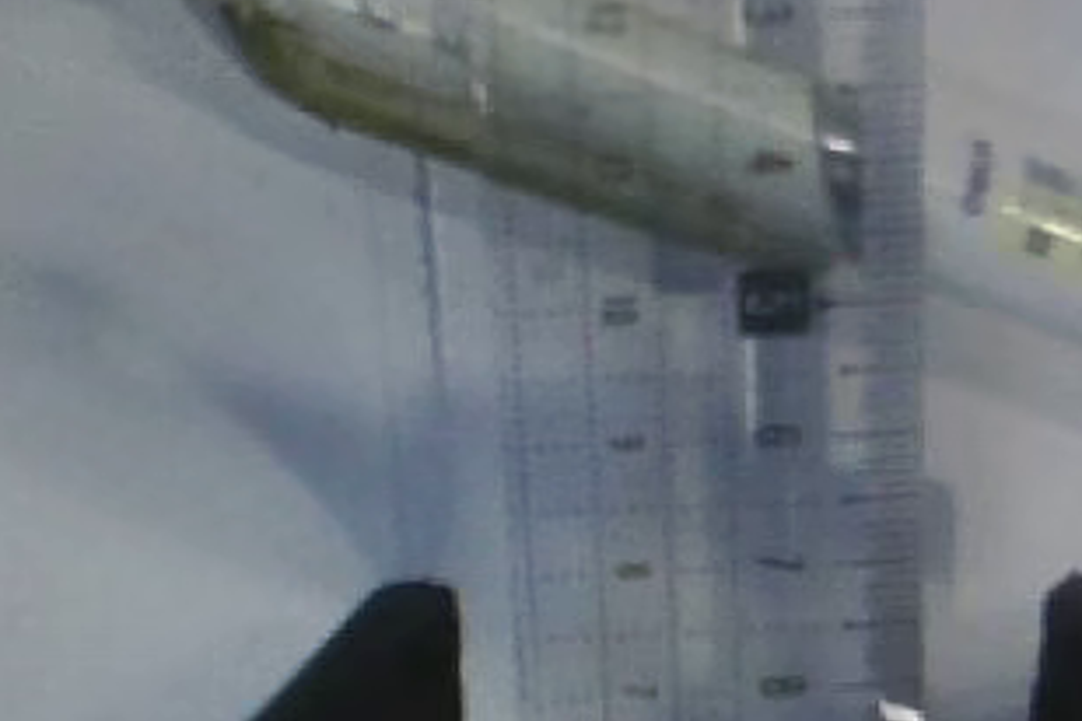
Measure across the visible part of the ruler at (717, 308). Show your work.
True span ≈ 3.6 cm
Edges: (428, 308), (915, 308)
Span in the image = 915 - 428 = 487 px
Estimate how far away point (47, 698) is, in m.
0.136
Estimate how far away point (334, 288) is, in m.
0.127
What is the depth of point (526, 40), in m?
0.114
